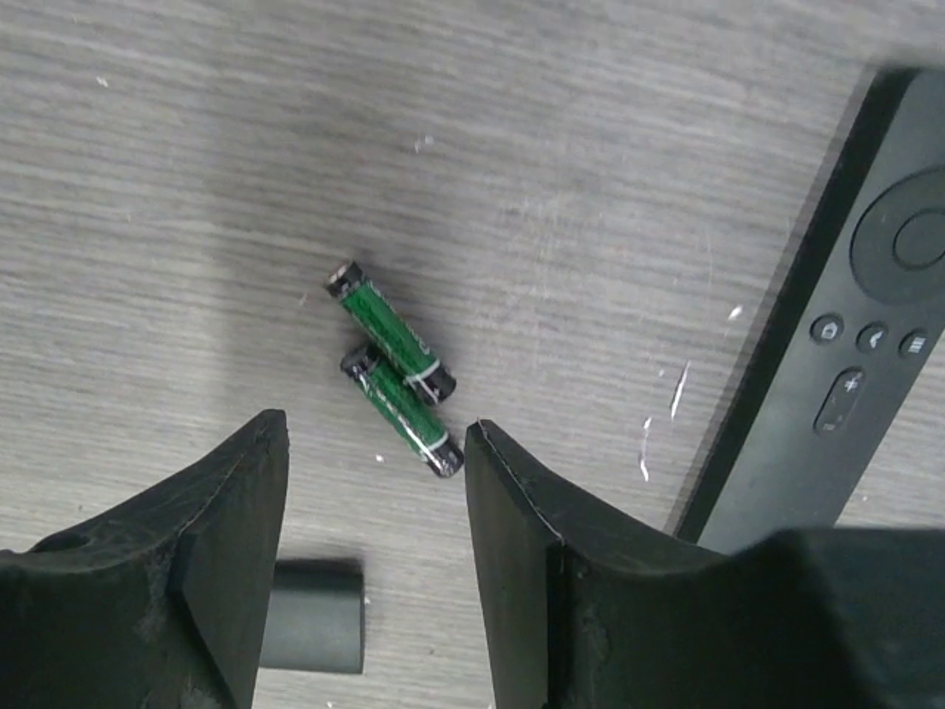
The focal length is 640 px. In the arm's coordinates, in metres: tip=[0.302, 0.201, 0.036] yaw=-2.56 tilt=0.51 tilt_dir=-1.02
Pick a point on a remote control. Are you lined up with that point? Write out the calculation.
Remote control: pixel (907, 222)
Spot straight below the gripper: (374, 397)
Gap right in the picture ≈ 0.124 m
Gap up in the picture ≈ 0.047 m
Picture right, in the arm's axes = (cos(yaw), sin(yaw)) = (cos(-2.56), sin(-2.56)) = (-0.836, -0.549)
Picture up, in the arm's axes = (-sin(yaw), cos(yaw)) = (0.549, -0.836)
Move = gap right × picture right + gap up × picture up = 0.124 × (-0.836, -0.549) + 0.047 × (0.549, -0.836) = (-0.078, -0.107) m
Target = tip + move = (0.302, 0.201) + (-0.078, -0.107) = (0.224, 0.094) m
Distance to move = √((-0.078)² + (-0.107)²) = 0.132 m
Lined up (within 0.02 m)? 0.132 ≥ 0.02, so no
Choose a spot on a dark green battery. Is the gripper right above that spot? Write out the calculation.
Dark green battery: pixel (408, 353)
Spot straight below the gripper: (374, 397)
Gap right in the picture ≈ 0.009 m
Gap up in the picture ≈ 0.013 m
Picture right, in the arm's axes = (cos(yaw), sin(yaw)) = (cos(-2.56), sin(-2.56)) = (-0.836, -0.549)
Picture up, in the arm's axes = (-sin(yaw), cos(yaw)) = (0.549, -0.836)
Move = gap right × picture right + gap up × picture up = 0.009 × (-0.836, -0.549) + 0.013 × (0.549, -0.836) = (0.000, -0.016) m
Target = tip + move = (0.302, 0.201) + (0.000, -0.016) = (0.302, 0.185) m
Distance to move = √(0.000² + (-0.016)²) = 0.016 m
Lined up (within 0.02 m)? 0.016 < 0.02, so yes
